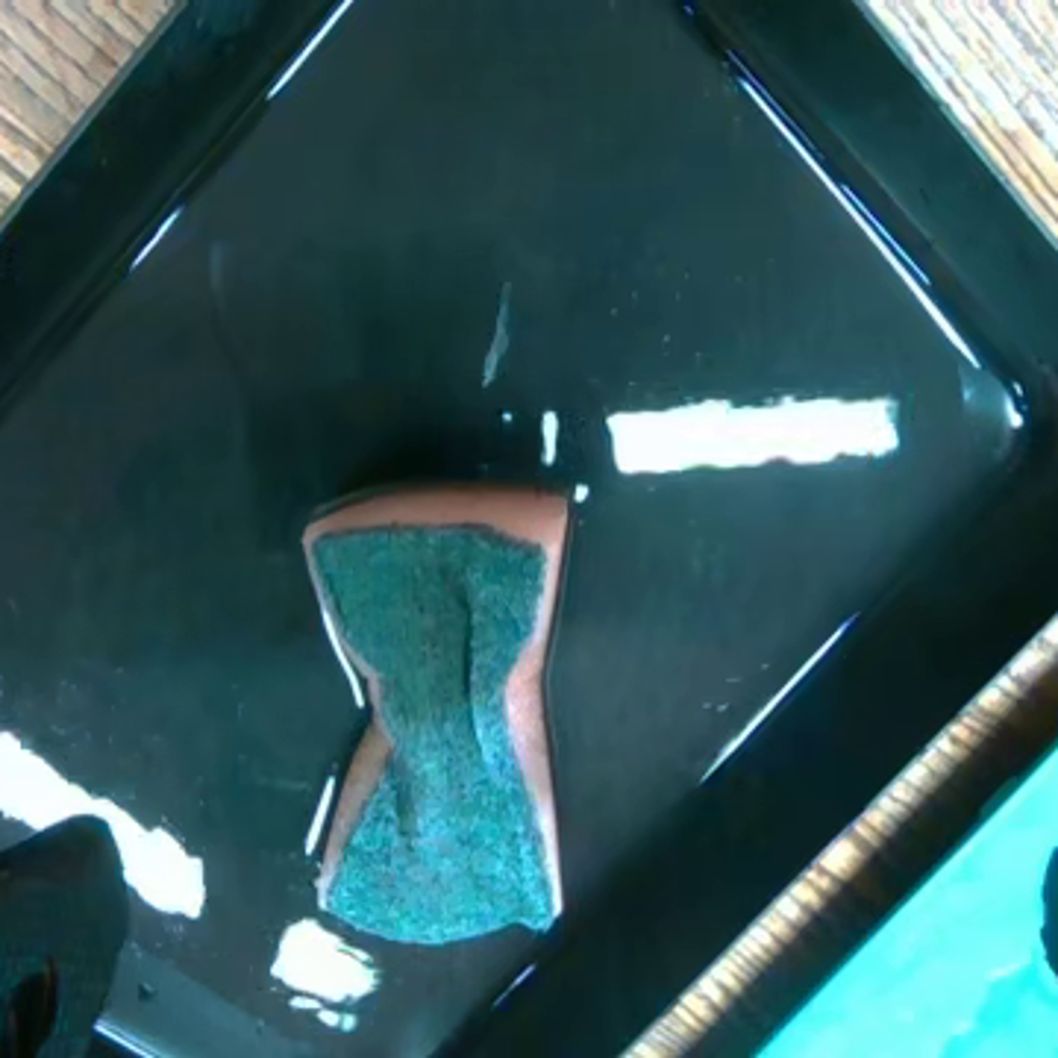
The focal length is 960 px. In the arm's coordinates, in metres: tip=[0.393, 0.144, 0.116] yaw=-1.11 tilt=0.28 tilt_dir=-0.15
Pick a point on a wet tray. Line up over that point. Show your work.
Wet tray: at (601, 251)
Spot straight below the gripper: (509, 615)
Gap right in the image ≈ 0.023 m
Gap up in the image ≈ 0.067 m
Image right, in the arm's axes = (cos(yaw), sin(yaw)) = (cos(-1.11), sin(-1.11)) = (0.445, -0.896)
Image up, in the arm's axes = (-sin(yaw), cos(yaw)) = (0.896, 0.445)
Move = gap right × image right + gap up × image up = 0.023 × (0.445, -0.896) + 0.067 × (0.896, 0.445) = (0.070, 0.009) m
Goal = tip + move = (0.393, 0.144) + (0.070, 0.009) = (0.463, 0.153) m
Distance to move = √(0.070² + 0.009²) = 0.071 m
Lined up to begin with (within 0.02 m)? 0.071 ≥ 0.02, so no
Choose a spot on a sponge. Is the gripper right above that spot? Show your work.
Sponge: at (430, 556)
Spot straight below the gripper: (509, 615)
Gap right in the image ≈ -0.013 m
Gap up in the image ≈ 0.011 m
Image right, in the arm's axes = (cos(yaw), sin(yaw)) = (cos(-1.11), sin(-1.11)) = (0.445, -0.896)
Image up, in the arm's axes = (-sin(yaw), cos(yaw)) = (0.896, 0.445)
Move = gap right × image right + gap up × image up = -0.013 × (0.445, -0.896) + 0.011 × (0.896, 0.445) = (0.004, 0.017) m
Goal = tip + move = (0.393, 0.144) + (0.004, 0.017) = (0.397, 0.161) m
Distance to move = √(0.004² + 0.017²) = 0.017 m
Lined up (within 0.02 m)? 0.017 < 0.02, so yes
